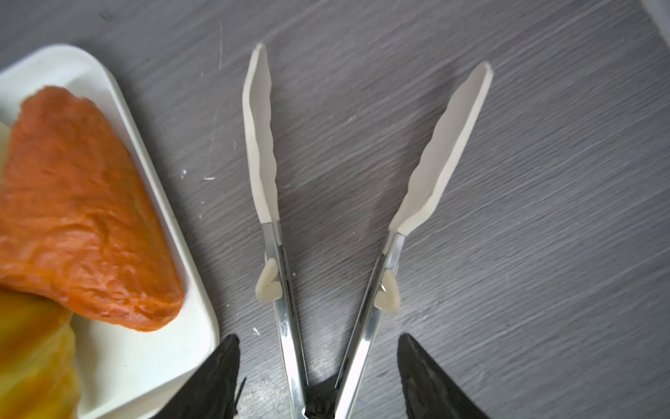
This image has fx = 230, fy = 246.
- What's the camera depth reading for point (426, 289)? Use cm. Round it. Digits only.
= 15
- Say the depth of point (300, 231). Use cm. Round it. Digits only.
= 15
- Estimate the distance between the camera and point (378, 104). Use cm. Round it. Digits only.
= 15
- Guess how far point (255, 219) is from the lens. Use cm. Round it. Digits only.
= 15
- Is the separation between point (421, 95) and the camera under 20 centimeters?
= Yes.
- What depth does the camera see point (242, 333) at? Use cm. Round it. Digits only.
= 15
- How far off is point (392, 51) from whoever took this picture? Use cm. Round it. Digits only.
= 15
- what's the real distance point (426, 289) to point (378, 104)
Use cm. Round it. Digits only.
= 11
